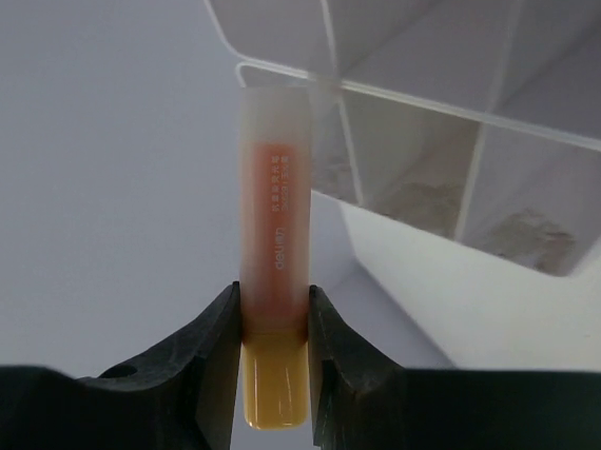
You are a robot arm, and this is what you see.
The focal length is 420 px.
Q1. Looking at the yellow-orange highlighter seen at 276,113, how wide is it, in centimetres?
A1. 2.2

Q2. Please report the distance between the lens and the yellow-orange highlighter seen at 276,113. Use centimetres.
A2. 12.5

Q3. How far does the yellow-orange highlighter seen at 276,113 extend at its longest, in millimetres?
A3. 115

